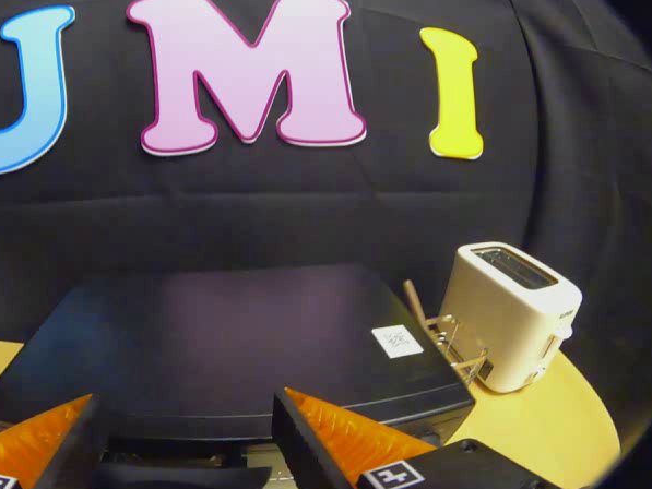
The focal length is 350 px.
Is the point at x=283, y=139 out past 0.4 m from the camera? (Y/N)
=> Y
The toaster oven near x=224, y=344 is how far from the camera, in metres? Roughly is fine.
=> I'd say 0.23 m.
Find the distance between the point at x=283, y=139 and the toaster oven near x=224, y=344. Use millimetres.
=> Just about 361 mm.
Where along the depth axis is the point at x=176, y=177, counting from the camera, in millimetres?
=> Close to 455 mm.
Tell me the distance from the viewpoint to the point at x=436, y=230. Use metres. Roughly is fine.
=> 0.63 m from the camera.
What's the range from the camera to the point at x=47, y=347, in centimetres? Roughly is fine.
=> The depth is 19 cm.
